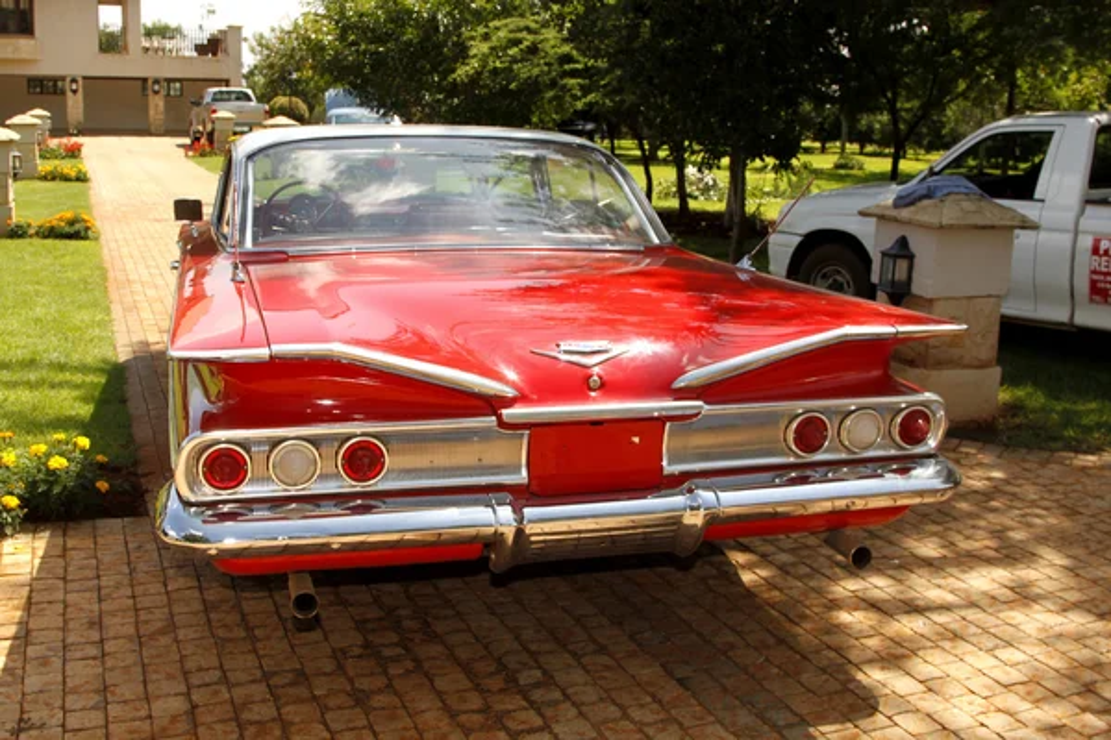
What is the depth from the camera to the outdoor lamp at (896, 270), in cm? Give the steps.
Edges: (900, 235), (895, 305)
Real span across the line of sight ≈ 39.2 cm
Span in the image = √((900 − 895)² + (305 − 235)²) = 70 px
Focal length ≈ 1310 px
Depth = focal length × real span / span in the image = 1310 × 39.2 / 70 = 733.6 cm
